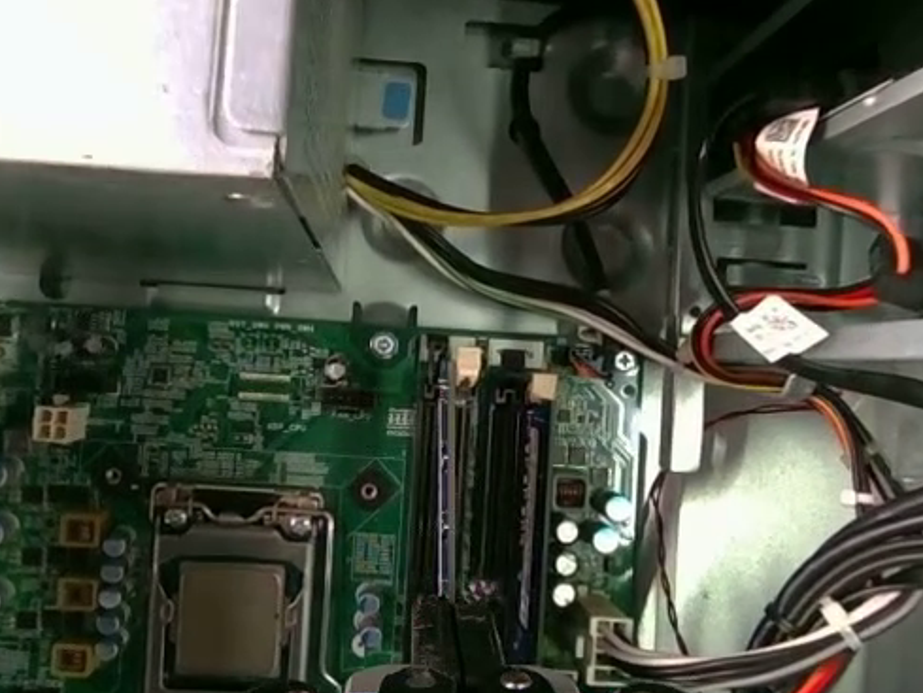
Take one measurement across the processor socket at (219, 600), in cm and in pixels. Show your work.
Actual size ≈ 5.0 cm
Endpoints: (151, 599), (326, 602)
Size in the image = √((326 - 151)² + (602 - 599)²) = 175 px
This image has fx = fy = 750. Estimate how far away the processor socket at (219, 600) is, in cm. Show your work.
Depth = focal length × actual size / size in the image = 750 × 5.0 / 175 = 21.4 cm
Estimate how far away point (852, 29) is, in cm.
16.2
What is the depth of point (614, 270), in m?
0.24
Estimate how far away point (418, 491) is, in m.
0.22
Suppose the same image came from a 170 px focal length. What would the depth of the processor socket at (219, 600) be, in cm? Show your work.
Depth = focal length × actual size / size in the image = 170 × 5.0 / 175 = 4.9 cm
